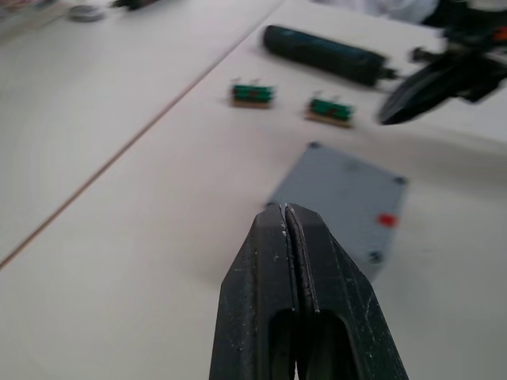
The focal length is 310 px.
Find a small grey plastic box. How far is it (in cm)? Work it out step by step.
Location: (356, 195)
Opposite edges: (298, 163), (393, 233)
Size in pixels = √((393 - 298)² + (233 - 163)²) = 118 px
Real size ≈ 7.1 cm
Distance = focal length · real size / size in pixels = 310 · 7.1 / 118 = 18.7 cm
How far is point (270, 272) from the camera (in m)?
0.064
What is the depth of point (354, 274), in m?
0.066
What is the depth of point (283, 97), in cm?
35.8
